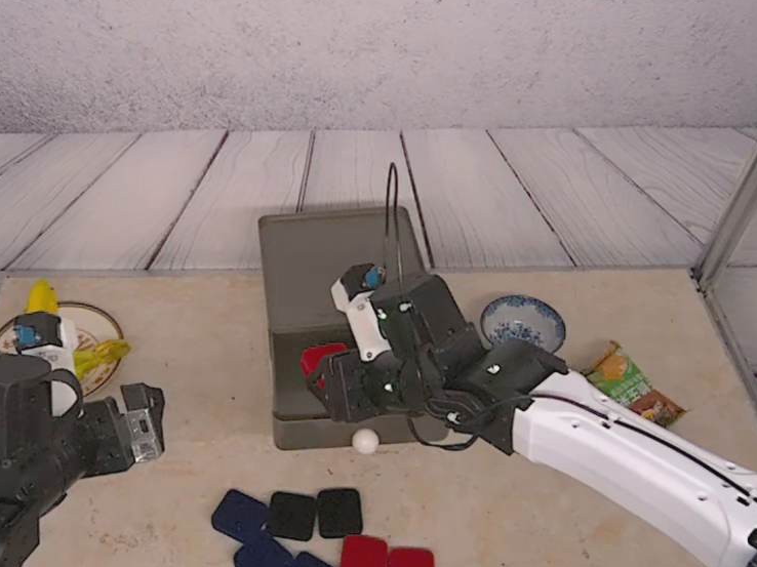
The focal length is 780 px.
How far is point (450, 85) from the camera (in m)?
1.03
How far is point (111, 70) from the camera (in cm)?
101.1
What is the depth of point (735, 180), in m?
1.14
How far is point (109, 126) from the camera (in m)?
1.08
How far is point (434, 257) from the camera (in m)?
1.26
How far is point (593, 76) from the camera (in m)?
1.02
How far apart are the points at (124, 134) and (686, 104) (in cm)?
77.1
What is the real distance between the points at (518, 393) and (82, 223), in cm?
82.8
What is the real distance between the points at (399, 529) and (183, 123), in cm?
61.4
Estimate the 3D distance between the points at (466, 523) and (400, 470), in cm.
10.6
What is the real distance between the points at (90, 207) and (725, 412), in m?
0.96
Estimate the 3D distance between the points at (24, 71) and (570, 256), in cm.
86.9
